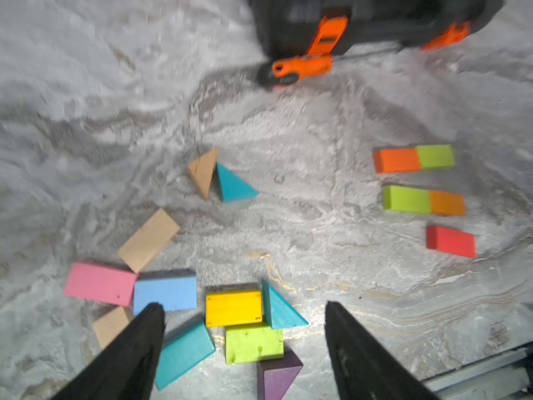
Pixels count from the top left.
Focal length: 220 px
What direction, left or right, puts the gripper in line with the yellow block at <233, 308>?
a) left
b) right
Answer: a
You're trying to reach the teal triangle at <279, 310>. Move left or right?
a) right
b) left
Answer: a
What would it take, sideways and vertically, for the arm to point at the purple triangle at <276, 377>?
a) 30 mm right / 163 mm down
b) 30 mm left / 163 mm down
c) 30 mm left / 163 mm up
d) 30 mm right / 163 mm up
Answer: a
In the direction the gripper is pointing, how far off is the purple triangle at <276, 377>?
a) 27 mm
b) 53 mm
Answer: b
What forward distance along the tool axis separates the fingertips from the yellow block at <233, 308>?
a) 94 mm
b) 64 mm
c) 198 mm
d) 136 mm
Answer: a
